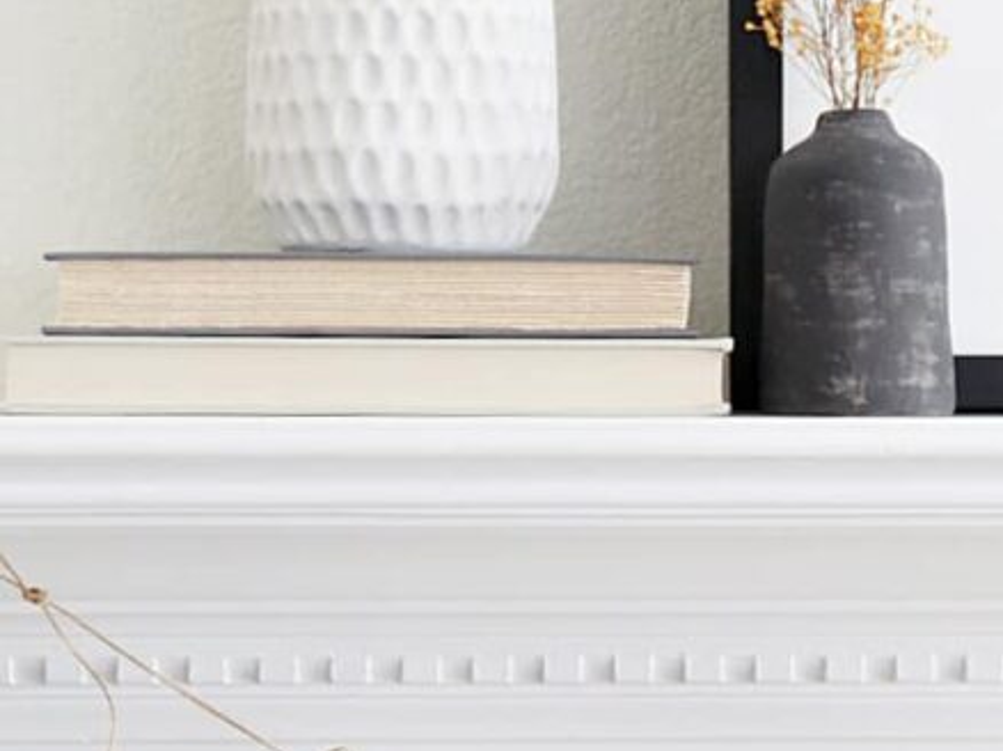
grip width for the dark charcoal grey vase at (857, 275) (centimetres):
7.4
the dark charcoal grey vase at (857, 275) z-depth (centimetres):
148.4
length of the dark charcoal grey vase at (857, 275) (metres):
0.124
